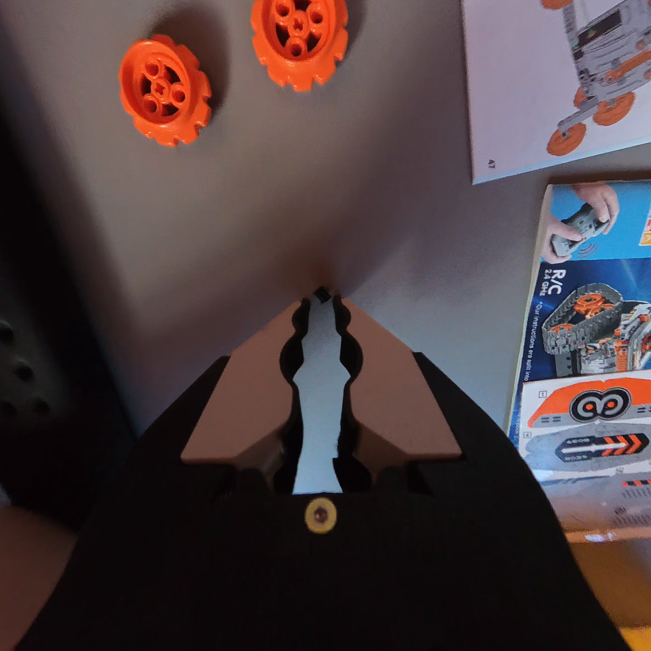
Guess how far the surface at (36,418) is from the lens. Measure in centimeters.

Around 15.8 centimeters.

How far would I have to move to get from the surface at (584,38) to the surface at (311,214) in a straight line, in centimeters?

Around 13.8 centimeters.

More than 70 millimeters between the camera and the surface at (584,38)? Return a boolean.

True

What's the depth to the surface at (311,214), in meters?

Around 0.143 meters.

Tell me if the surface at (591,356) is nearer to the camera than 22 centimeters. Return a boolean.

True

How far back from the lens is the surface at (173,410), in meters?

Around 0.075 meters.

